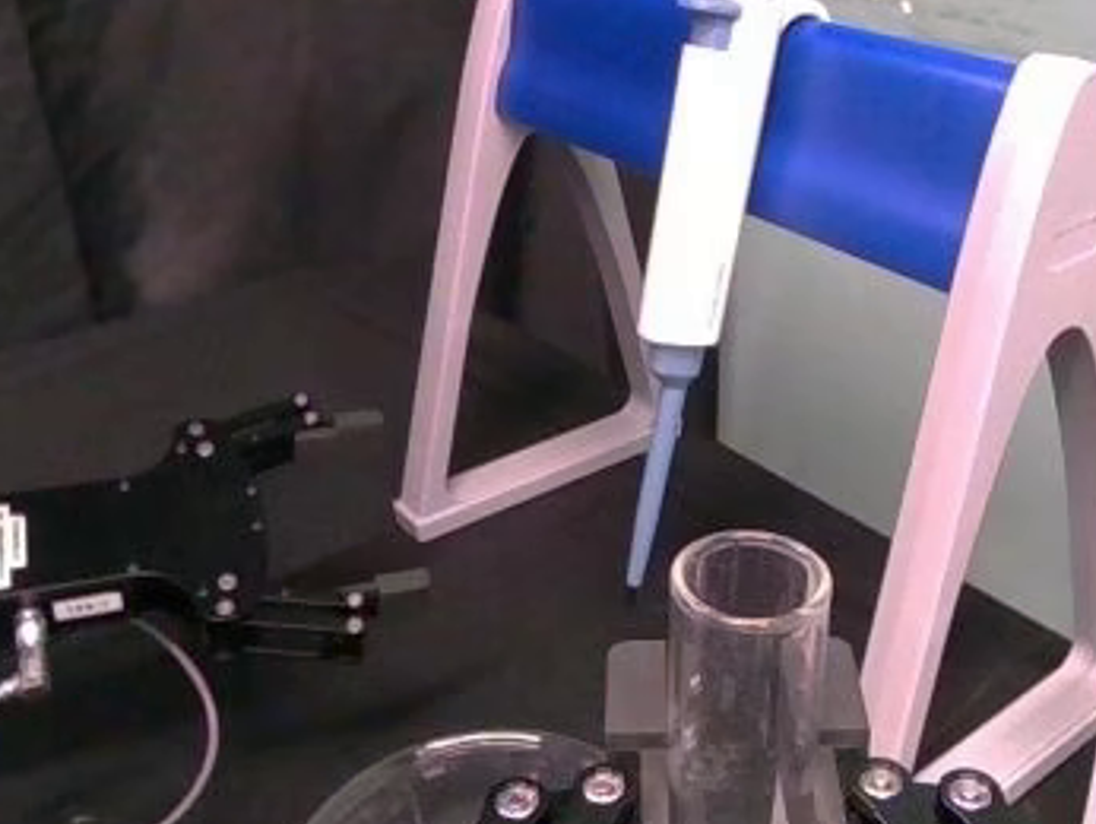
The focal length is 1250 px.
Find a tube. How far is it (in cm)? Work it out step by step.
Location: (745, 651)
Opposite edges: (669, 733), (818, 733)
Size in pixels = 818 - 669 = 149 px
True size ≈ 1.7 cm
Distance = focal length · true size / size in pixels = 1250 · 1.7 / 149 = 14.3 cm
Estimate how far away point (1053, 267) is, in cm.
35.8
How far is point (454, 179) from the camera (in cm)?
57.4
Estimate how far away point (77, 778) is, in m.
0.473
